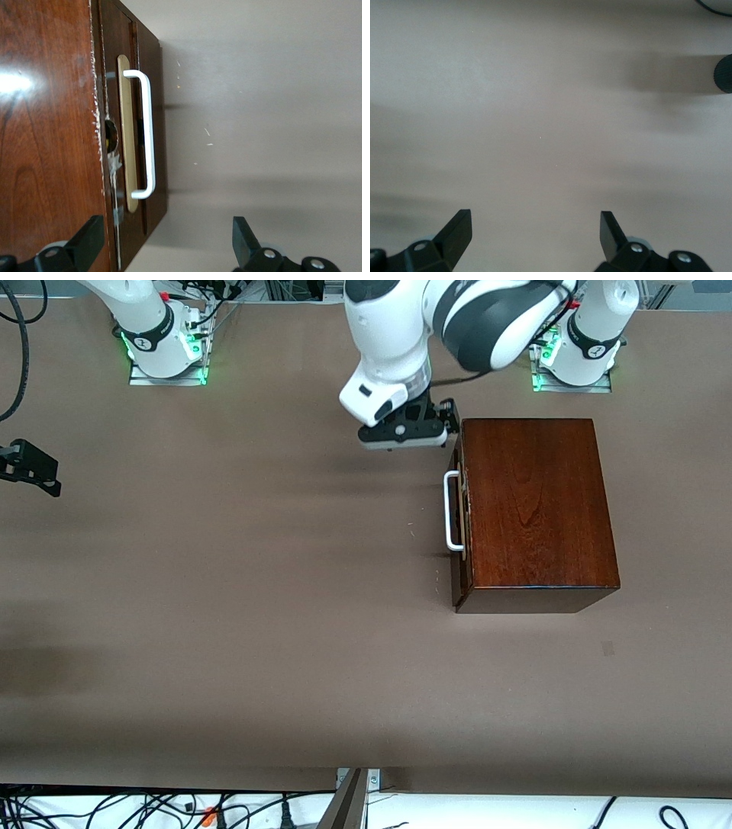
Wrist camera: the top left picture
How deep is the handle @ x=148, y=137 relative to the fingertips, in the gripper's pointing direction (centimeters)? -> 11.6
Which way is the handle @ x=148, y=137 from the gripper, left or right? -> left
